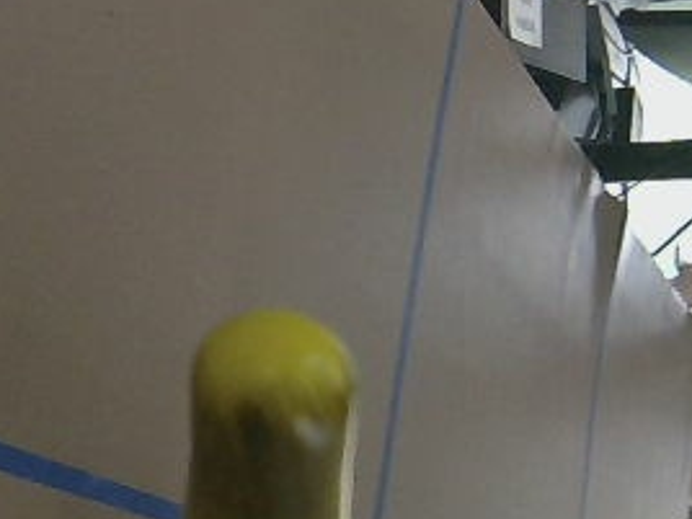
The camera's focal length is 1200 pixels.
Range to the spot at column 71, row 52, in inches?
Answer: 18.2in
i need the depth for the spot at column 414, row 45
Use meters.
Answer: 0.754m
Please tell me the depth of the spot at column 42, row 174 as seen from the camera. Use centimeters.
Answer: 45.0cm
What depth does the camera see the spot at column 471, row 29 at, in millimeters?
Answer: 835mm
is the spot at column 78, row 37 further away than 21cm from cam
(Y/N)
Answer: Y
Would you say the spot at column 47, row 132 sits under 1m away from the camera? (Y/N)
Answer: Y
